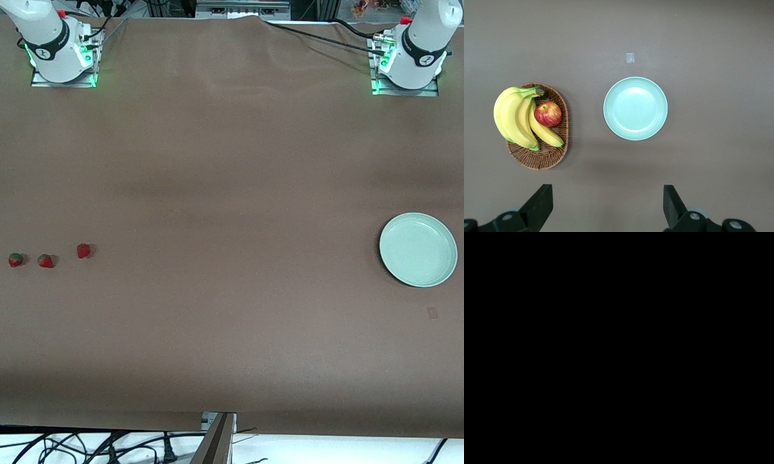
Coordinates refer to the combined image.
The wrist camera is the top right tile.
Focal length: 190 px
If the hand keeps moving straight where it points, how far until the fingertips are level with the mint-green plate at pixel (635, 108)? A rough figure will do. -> approximately 0.44 meters
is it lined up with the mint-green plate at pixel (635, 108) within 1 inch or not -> no
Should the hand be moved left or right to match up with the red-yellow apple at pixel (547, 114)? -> left
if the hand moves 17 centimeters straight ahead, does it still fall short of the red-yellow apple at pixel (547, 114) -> yes
